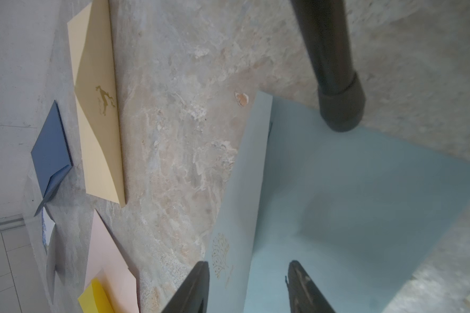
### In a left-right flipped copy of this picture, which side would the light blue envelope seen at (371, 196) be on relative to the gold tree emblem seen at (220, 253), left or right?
left

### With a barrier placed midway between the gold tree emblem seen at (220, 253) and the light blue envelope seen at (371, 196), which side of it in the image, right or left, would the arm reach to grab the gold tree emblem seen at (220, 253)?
left

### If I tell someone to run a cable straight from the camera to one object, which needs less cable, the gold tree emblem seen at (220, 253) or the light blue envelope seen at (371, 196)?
the light blue envelope

